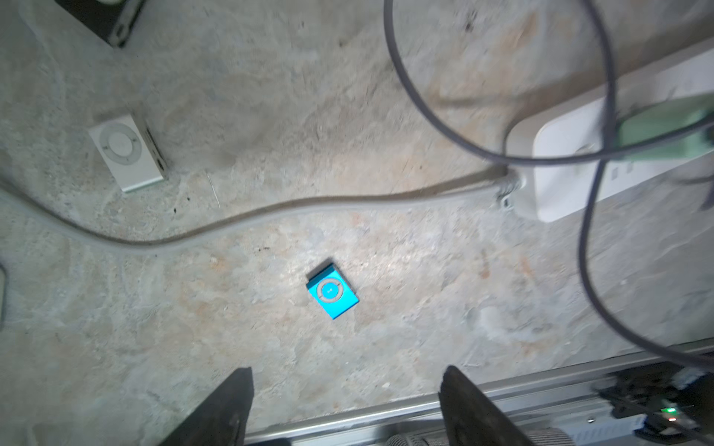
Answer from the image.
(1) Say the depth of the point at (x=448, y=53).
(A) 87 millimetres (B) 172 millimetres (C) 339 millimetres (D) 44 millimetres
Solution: (B)
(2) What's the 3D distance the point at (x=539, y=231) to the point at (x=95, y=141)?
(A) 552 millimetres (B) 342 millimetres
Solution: (B)
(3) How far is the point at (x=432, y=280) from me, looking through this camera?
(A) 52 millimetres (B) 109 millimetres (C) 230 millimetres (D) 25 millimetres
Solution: (C)
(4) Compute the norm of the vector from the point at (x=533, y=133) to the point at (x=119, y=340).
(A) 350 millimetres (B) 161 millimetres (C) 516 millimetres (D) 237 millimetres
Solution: (A)
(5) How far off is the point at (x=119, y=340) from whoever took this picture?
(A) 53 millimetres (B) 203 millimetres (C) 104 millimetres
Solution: (B)
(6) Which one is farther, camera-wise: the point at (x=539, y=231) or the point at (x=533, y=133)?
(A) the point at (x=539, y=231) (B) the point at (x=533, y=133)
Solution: (A)
